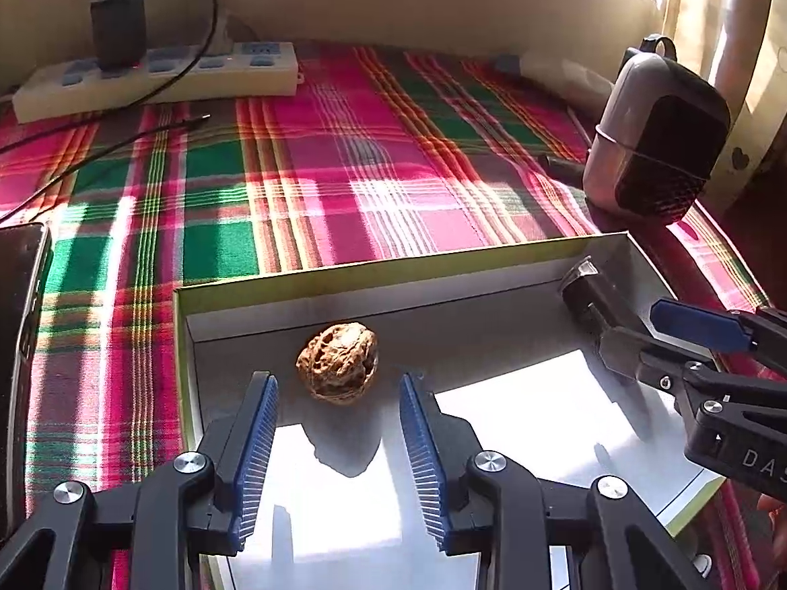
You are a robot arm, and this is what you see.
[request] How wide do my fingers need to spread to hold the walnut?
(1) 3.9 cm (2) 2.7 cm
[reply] 2
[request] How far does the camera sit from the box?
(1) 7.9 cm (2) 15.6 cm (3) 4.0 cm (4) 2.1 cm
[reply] 2
